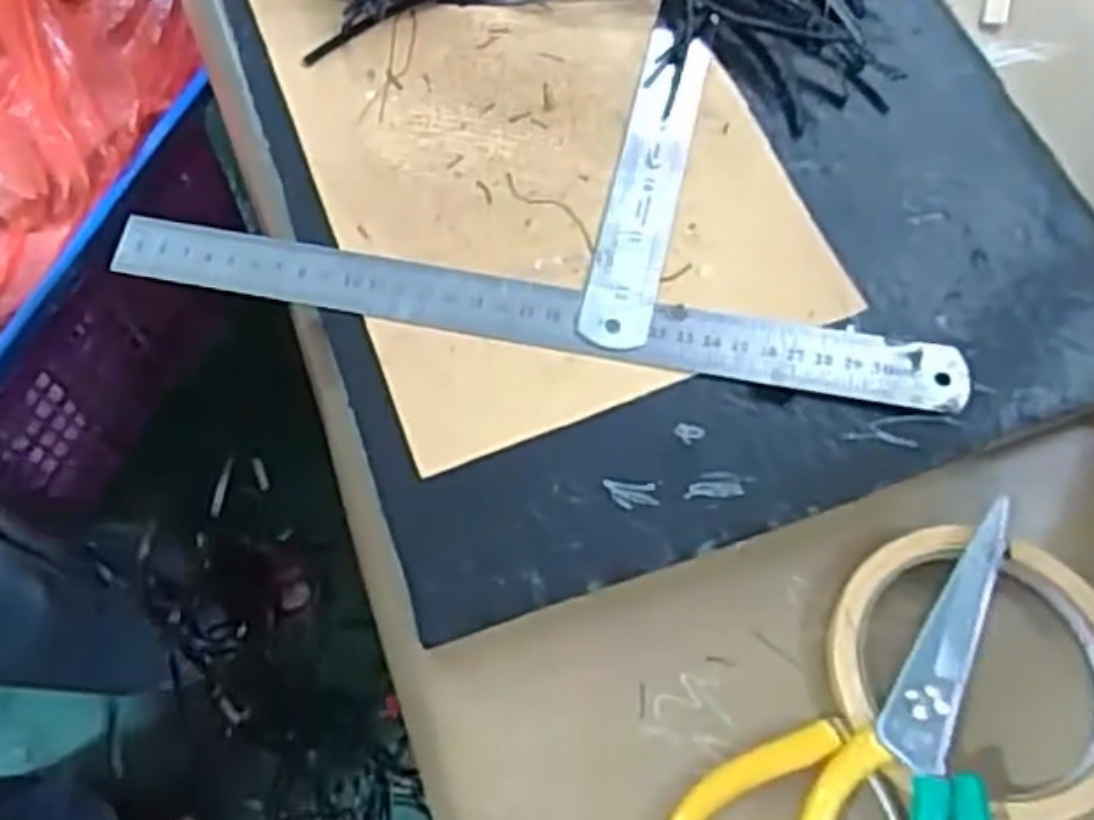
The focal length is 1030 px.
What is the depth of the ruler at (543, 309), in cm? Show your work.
Opposite edges: (114, 247), (972, 388)
Real size ≈ 33.6 cm
Size in pixels = √((972 − 114)² + (388 − 247)²) = 870 px
Depth = focal length × real size / size in pixels = 1030 × 33.6 / 870 = 39.8 cm
